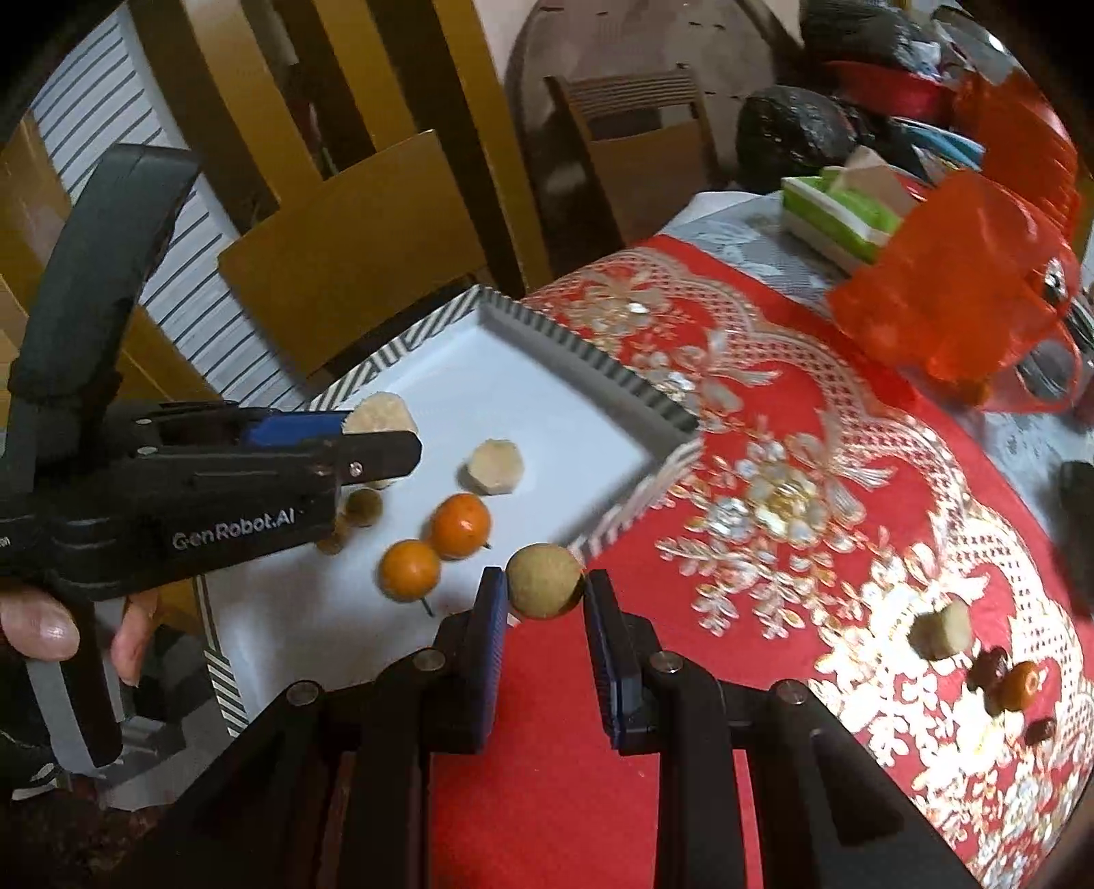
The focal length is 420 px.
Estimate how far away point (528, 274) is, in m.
0.82
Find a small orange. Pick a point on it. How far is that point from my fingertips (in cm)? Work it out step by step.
Where the fingertips would meet: at (543, 586), depth ≈ 12.9 cm
Small orange: at (461, 520), depth ≈ 21.5 cm
Ahead = object depth − fingertip depth = 21.5 − 12.9 = 8.6 cm
Right of the fingertips ≈ -4.2 cm
Down from the fingertips ≈ -1.1 cm
Distance = √(ahead² + right² + down²) = √(8.6² + (-4.2)² + (-1.1)²) = 9.6 cm
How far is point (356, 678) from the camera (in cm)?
20.6
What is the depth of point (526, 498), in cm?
24.7
